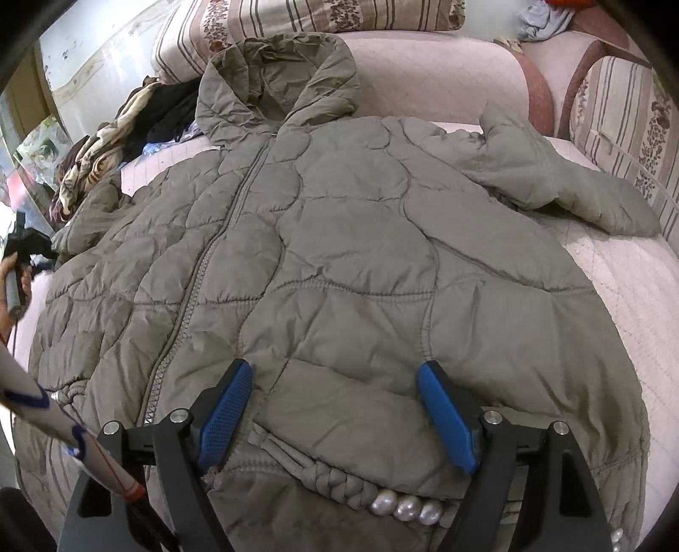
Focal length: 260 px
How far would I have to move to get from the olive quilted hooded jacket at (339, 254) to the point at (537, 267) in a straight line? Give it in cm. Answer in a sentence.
Measured in 3D, the distance from the olive quilted hooded jacket at (339, 254) to the point at (537, 267) is 11.8 cm.

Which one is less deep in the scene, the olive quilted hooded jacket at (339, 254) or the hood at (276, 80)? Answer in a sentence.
Of the olive quilted hooded jacket at (339, 254) and the hood at (276, 80), the shallower in depth is the olive quilted hooded jacket.

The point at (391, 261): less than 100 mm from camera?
no

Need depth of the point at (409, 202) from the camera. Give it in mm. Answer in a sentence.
In this image, the depth of the point at (409, 202) is roughly 182 mm.

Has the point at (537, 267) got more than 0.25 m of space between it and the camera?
no

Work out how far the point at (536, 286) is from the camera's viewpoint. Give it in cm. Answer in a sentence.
The point at (536, 286) lies at roughly 11.1 cm from the camera.

